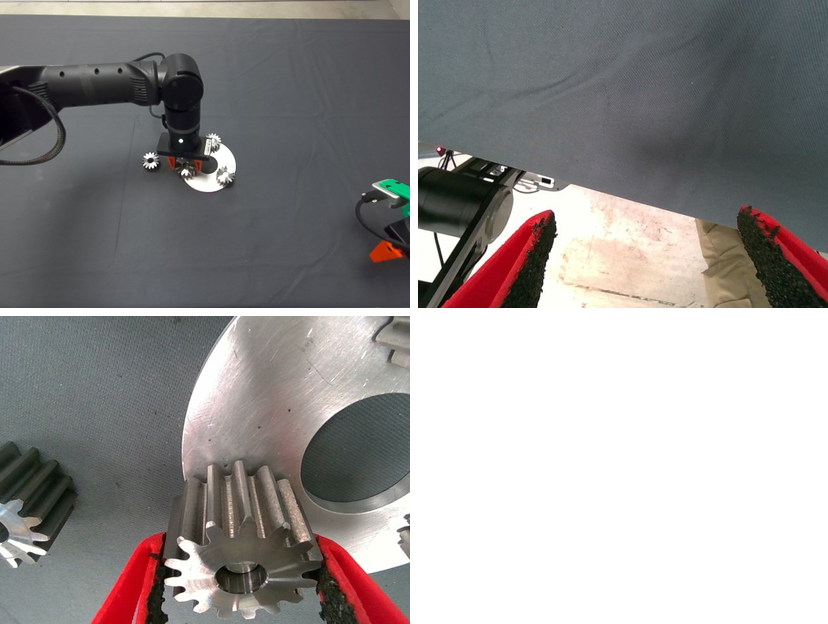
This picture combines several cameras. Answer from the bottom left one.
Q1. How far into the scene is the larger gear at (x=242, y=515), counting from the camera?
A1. 7.2 cm

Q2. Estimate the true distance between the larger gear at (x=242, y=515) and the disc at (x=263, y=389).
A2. 3.8 cm

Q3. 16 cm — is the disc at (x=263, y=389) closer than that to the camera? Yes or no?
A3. yes

